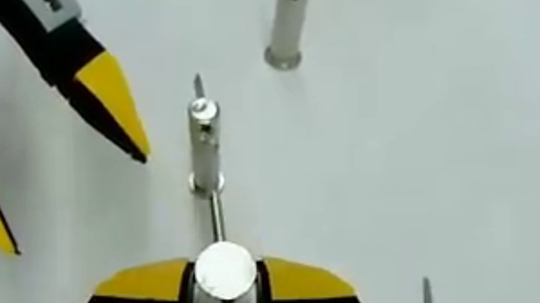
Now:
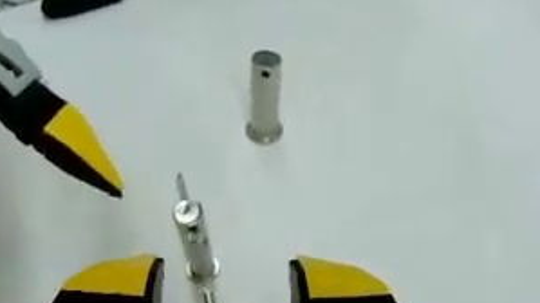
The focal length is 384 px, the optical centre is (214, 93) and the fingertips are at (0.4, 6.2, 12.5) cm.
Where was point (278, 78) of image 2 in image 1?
[305, 3]
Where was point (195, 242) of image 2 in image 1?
[206, 144]
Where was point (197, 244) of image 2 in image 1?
[208, 147]
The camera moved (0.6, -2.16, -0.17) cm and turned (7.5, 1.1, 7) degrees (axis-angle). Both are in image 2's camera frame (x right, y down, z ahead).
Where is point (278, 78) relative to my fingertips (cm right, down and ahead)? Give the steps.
Match in image 1: (305, 3)
Lens distortion: too large to triangulate
Depth by eye ≈ 23.4 cm
Right of the camera = (x - centre x) · depth / focal length = (278 - 214) · 23.4 / 384 = 3.9 cm
Down from the camera = (y - centre y) · depth / focal length = (78 - 93) · 23.4 / 384 = -0.9 cm
From the fingertips = (right, down, depth) - fingertips = (3.9, -0.9, 23.4) - (0.4, 6.2, 12.5) = (3.5, -7.1, 10.9) cm
Between the fingers? no
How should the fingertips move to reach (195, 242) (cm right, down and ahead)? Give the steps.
Match in image 1: (206, 144)
Lens distortion: too large to triangulate
Depth by eye ≈ 15.8 cm
Right of the camera ≈ -0.8 cm
Down from the camera ≈ 6.5 cm
From the fingertips = (right, down, depth) - fingertips = (-0.8, 6.5, 15.8) - (0.4, 6.2, 12.5) = (-1.2, 0.3, 3.3) cm
Between the fingers? no
